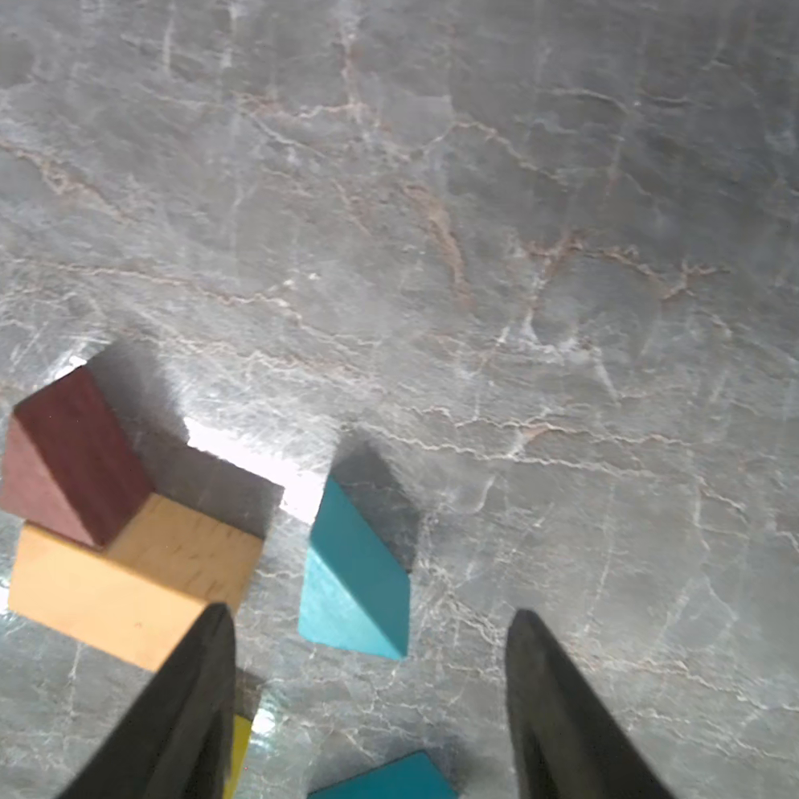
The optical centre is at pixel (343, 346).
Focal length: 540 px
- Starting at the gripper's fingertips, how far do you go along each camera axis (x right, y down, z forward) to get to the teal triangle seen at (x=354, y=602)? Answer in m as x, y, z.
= (-0.002, 0.013, 0.042)
